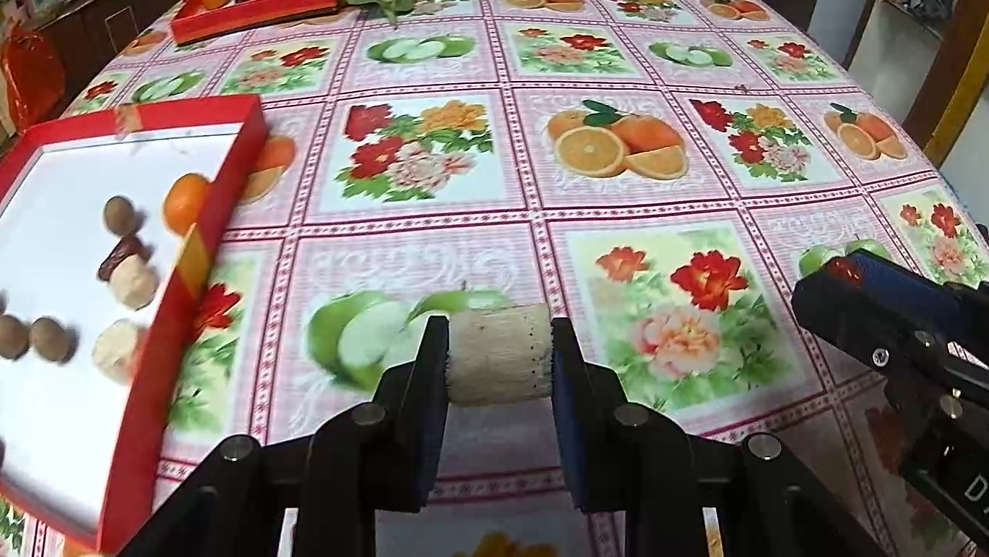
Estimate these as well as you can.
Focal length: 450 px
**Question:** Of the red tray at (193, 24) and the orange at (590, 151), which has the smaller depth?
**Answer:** The orange.

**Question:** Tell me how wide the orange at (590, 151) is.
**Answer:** Approximately 4.3 centimeters.

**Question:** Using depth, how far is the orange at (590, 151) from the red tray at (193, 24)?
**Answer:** ~42.5 centimeters

